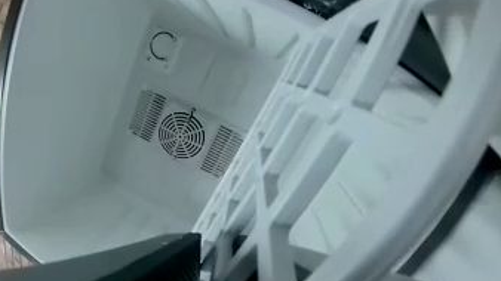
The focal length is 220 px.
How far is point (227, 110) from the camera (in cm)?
35.9
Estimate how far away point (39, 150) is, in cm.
24.8
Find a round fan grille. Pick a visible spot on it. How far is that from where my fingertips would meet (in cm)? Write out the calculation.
Where the fingertips would meet: at (204, 234), depth ≈ 10.7 cm
Round fan grille: at (180, 130), depth ≈ 37.8 cm
Ahead = object depth − fingertip depth = 37.8 − 10.7 = 27.1 cm
Right of the fingertips ≈ -5.9 cm
Down from the fingertips ≈ -5.0 cm
Total distance = √(ahead² + right² + down²) = √(27.1² + (-5.9)² + (-5.0)²) = 28.2 cm
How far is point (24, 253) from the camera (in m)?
0.238
